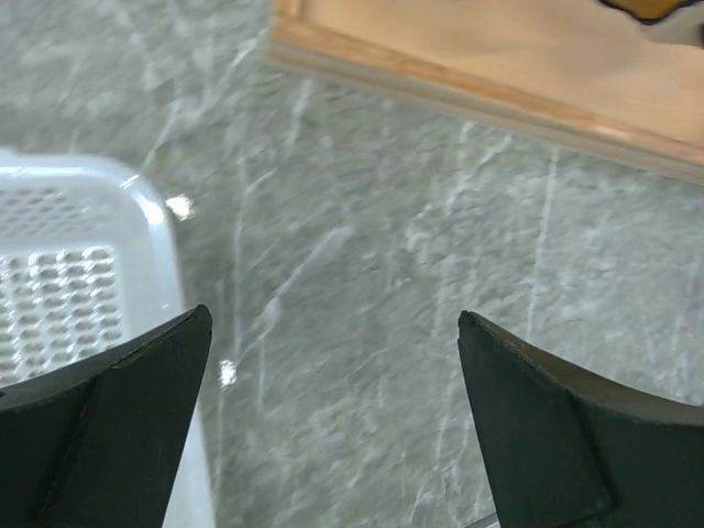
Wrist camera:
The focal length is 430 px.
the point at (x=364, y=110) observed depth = 36 cm.
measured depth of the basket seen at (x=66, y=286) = 29 cm.
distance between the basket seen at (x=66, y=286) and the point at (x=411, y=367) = 28 cm.
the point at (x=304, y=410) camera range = 36 cm.
